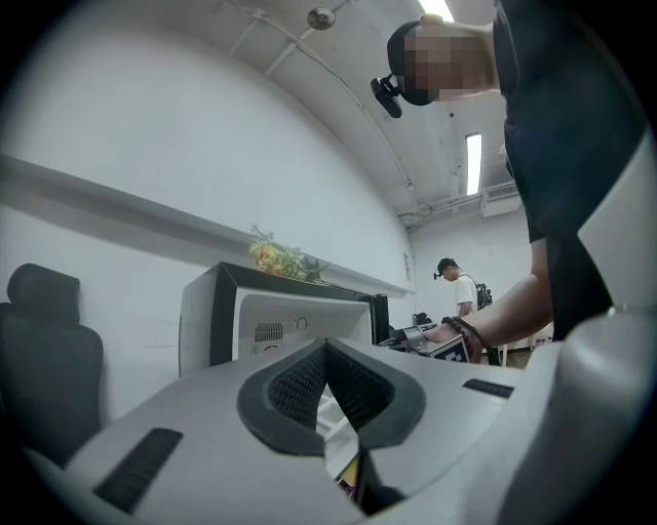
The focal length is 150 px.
Between the surface at <395, 225> and the surface at <240, 254>, how far is it?
=> 103.6 inches
What's the camera depth reading for the surface at <222, 248>?
=> 26.0 inches
Is it the case that the surface at <395, 225> is closer to the camera than the surface at <254, 211>? (Y/N)
=> N
